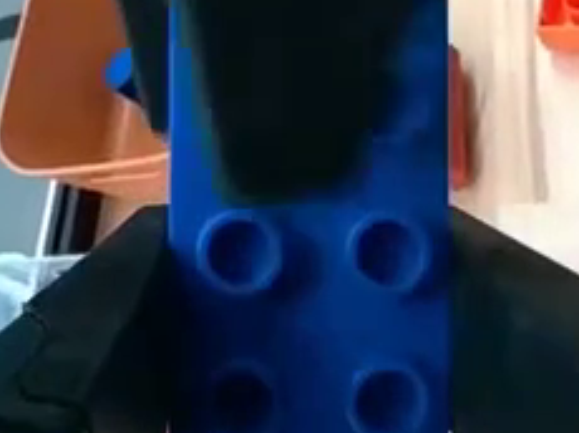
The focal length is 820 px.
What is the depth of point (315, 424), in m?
0.088
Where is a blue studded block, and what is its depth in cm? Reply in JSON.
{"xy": [315, 303], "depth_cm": 8.7}
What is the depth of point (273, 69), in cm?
6.3
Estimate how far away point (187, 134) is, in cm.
8.8
